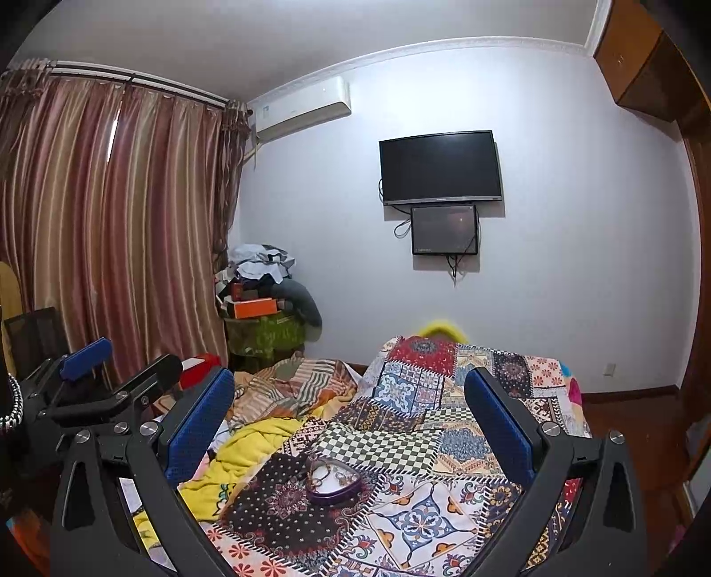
### Please tell me the depth of the spot at pixel <534, 131> as seen from the camera. Use feet.
about 3.8 ft

### What is the distance between the camera and the spot at pixel <508, 255> (feet)?
about 4.6 ft

### whether the spot at pixel <483, 453> is farther from the viewer than the spot at pixel <132, 230>
no

